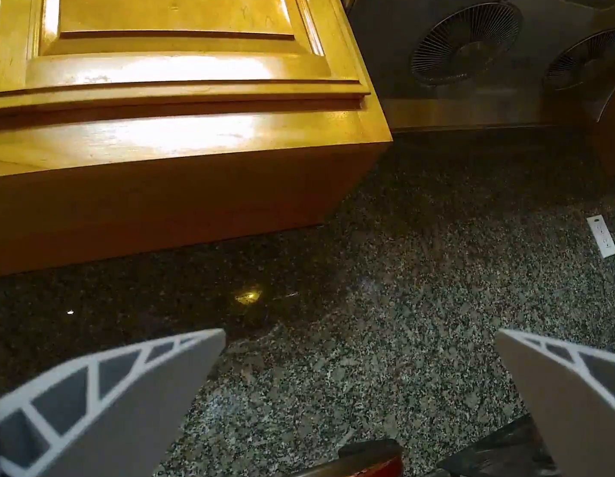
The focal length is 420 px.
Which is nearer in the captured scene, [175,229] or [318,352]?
[175,229]

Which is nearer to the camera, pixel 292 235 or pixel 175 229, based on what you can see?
pixel 175 229

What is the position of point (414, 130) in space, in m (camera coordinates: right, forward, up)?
(0.218, 0.833, 0.222)

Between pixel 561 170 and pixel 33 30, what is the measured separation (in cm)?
112.3

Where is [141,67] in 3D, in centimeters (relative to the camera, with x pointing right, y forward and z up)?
(-16.8, 41.2, 17.0)

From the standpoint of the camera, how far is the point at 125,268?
633mm

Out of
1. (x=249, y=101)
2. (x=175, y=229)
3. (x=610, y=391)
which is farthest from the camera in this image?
(x=175, y=229)

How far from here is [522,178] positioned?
3.100 feet

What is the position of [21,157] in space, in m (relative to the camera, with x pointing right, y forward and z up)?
(-0.262, 0.370, 0.072)

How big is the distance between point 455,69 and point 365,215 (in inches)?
13.01

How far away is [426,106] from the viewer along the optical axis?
0.84 metres

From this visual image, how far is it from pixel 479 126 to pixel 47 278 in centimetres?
86.8

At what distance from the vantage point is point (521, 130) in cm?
99.7

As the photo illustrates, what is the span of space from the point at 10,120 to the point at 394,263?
2.007ft

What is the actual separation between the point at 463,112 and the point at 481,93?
54mm

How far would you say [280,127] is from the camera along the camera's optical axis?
1.518 ft

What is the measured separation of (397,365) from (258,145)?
0.46m

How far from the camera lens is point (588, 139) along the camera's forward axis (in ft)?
3.57

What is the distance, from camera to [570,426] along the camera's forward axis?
0.07 m

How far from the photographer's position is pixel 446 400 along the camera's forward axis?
2.316ft

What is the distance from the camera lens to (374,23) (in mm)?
594

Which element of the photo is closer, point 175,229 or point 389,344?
point 175,229

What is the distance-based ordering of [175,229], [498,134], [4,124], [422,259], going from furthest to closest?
[498,134]
[422,259]
[175,229]
[4,124]
